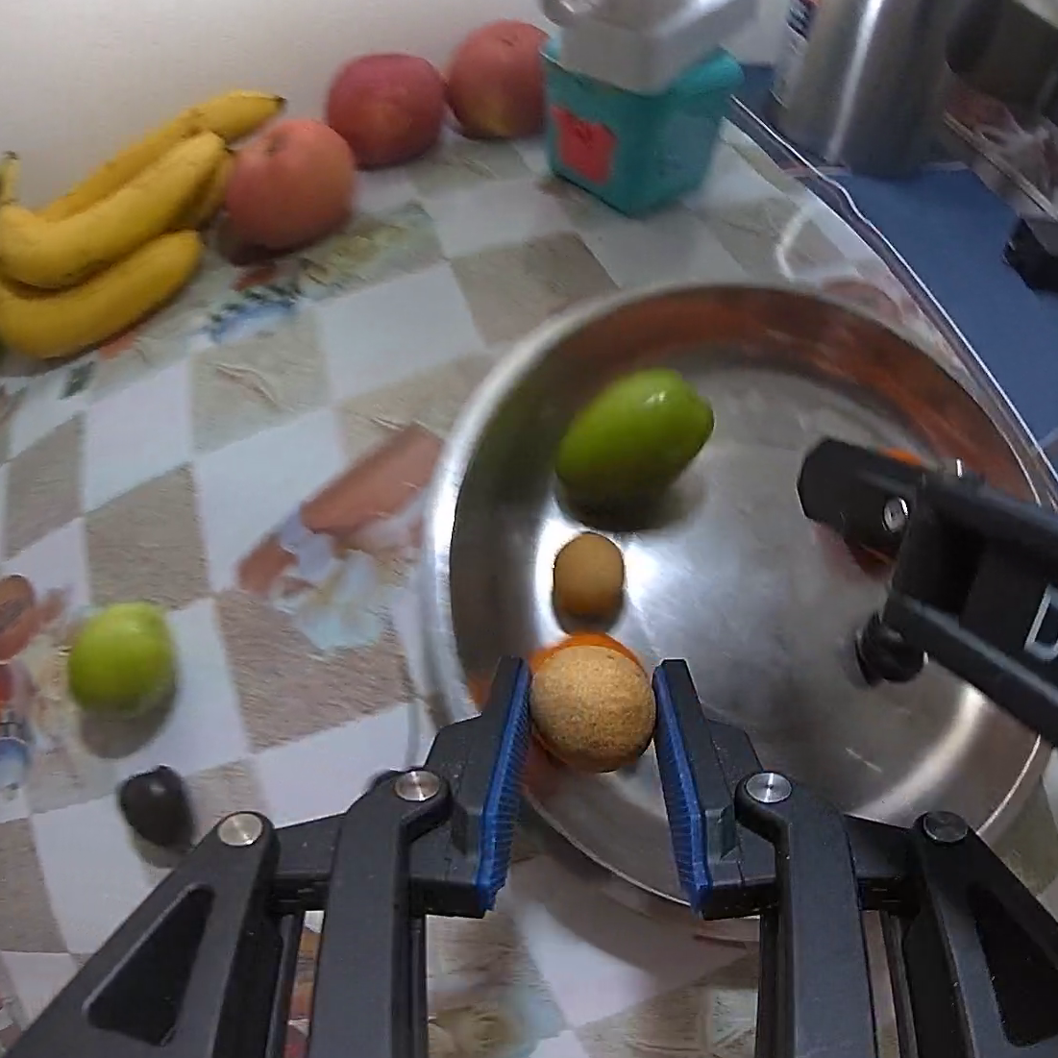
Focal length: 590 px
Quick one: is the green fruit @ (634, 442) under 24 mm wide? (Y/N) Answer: N
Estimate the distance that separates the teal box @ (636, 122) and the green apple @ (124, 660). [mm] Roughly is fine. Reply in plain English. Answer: The straight-line distance between the teal box and the green apple is 298 mm.
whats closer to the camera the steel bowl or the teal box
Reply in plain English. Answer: Depth-wise, of the steel bowl and the teal box, the nearer is the steel bowl.
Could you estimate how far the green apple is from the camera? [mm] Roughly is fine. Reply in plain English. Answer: The green apple has a depth from the camera of 147 mm.
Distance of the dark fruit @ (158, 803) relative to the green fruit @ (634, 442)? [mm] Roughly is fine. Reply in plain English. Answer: The 3D distance between the green fruit @ (634, 442) and the dark fruit @ (158, 803) comes to 198 mm.
